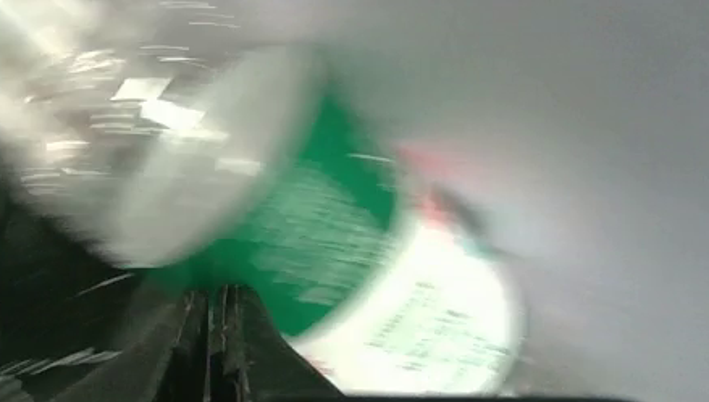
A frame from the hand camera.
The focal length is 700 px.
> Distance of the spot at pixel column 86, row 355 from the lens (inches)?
6.6in
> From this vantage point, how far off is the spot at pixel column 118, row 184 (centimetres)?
15.9cm
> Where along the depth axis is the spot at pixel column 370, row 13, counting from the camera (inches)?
6.2in
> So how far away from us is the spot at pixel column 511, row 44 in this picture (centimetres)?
16.4cm
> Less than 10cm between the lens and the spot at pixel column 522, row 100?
no
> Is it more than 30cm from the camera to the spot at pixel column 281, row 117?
no
